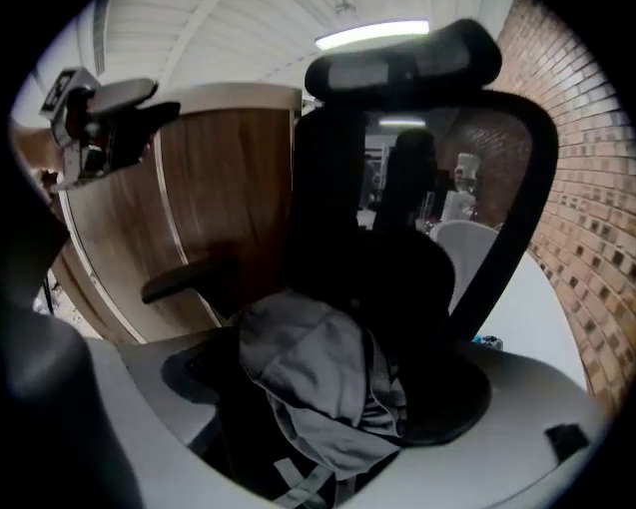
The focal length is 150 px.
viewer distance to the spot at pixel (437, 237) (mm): 552
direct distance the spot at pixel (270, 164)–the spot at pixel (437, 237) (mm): 693
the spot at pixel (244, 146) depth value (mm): 303
